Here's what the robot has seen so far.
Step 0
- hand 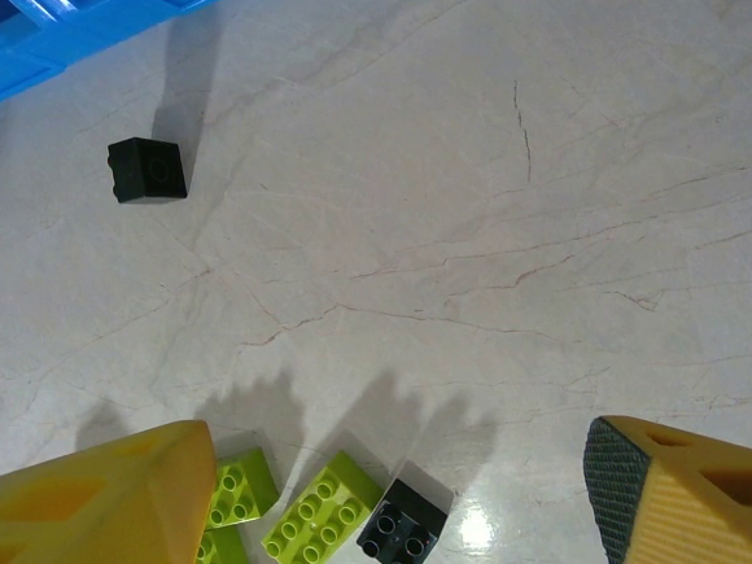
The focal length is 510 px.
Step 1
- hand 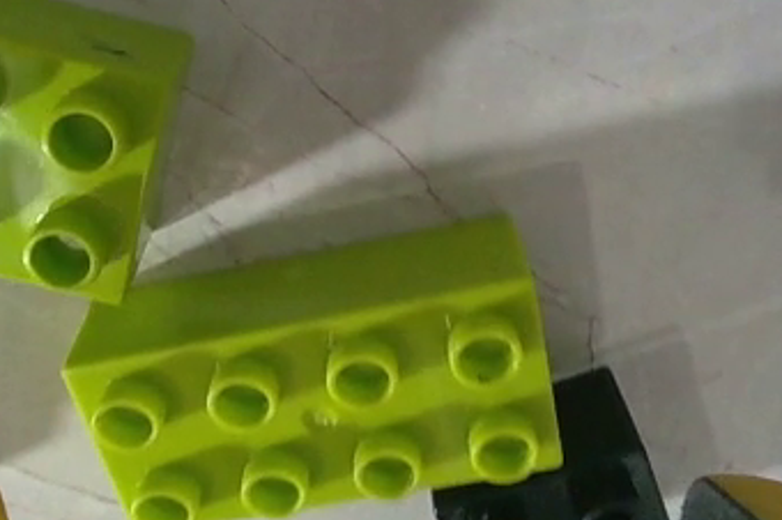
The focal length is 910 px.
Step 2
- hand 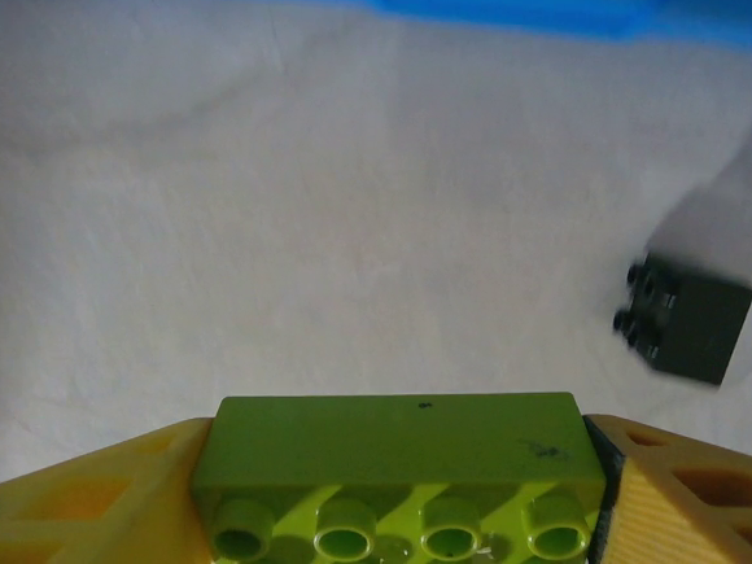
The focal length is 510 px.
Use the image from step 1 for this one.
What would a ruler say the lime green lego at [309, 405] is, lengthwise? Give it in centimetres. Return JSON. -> {"answer_cm": 6.1}
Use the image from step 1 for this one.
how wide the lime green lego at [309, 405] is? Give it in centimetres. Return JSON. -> {"answer_cm": 3.5}
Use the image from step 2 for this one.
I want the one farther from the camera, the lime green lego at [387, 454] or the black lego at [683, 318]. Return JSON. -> {"answer": "black lego"}
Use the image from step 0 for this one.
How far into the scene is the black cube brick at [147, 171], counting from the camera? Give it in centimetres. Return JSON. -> {"answer_cm": 26.5}
